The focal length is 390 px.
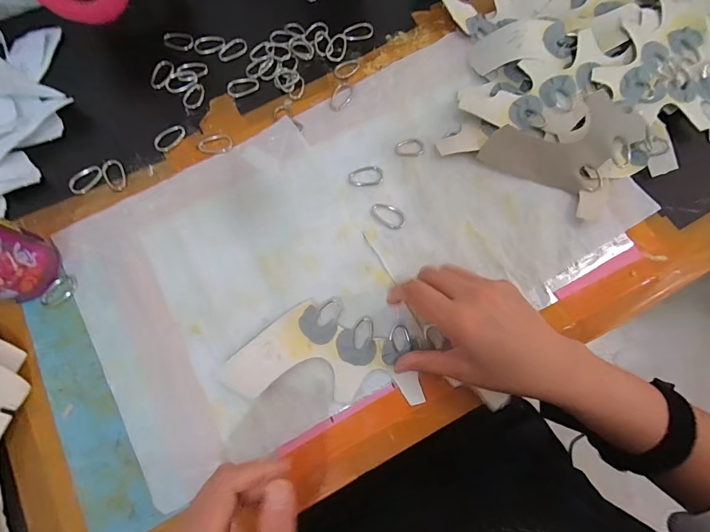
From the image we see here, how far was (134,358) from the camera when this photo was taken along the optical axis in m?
0.34

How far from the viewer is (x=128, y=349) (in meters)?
0.34

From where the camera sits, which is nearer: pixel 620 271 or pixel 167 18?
pixel 620 271

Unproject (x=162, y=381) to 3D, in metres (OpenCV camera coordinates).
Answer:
(-0.165, 0.099, 0.334)

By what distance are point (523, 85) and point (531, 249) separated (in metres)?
0.17

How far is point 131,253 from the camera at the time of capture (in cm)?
36.7

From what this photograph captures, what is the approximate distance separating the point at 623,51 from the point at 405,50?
0.22 meters

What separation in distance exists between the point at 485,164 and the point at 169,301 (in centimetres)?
32.6

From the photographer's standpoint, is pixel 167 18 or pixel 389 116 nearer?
pixel 389 116

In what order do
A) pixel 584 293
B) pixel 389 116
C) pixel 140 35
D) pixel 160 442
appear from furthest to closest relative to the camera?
1. pixel 140 35
2. pixel 389 116
3. pixel 584 293
4. pixel 160 442

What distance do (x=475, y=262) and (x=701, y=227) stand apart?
0.22m

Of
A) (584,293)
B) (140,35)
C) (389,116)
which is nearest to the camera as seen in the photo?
(584,293)

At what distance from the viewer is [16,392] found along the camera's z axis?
12.85 inches

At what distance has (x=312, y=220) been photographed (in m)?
0.37

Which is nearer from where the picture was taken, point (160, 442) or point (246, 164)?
point (160, 442)

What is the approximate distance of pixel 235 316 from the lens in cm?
34.6

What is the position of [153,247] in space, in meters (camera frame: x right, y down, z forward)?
(-0.191, -0.018, 0.368)

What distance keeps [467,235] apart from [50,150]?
0.43 m

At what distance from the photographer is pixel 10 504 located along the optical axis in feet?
1.02

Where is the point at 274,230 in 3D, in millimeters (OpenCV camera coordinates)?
(-76, -34, 368)

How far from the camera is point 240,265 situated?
35.8 cm

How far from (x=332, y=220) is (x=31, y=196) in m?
0.30

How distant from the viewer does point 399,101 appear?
0.41 m
